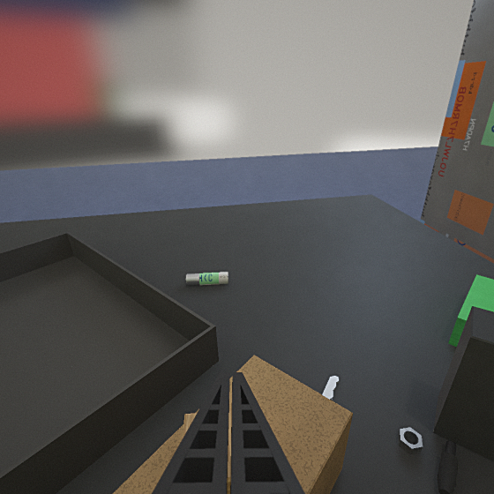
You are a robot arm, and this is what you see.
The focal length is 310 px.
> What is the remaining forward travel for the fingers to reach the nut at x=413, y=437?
94mm
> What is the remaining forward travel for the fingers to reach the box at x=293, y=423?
57mm
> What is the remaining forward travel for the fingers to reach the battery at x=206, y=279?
268mm
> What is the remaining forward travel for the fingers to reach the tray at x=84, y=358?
174mm
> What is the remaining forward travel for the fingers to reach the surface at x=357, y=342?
177mm
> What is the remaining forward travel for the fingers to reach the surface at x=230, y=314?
223mm
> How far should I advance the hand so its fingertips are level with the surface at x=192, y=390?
141mm
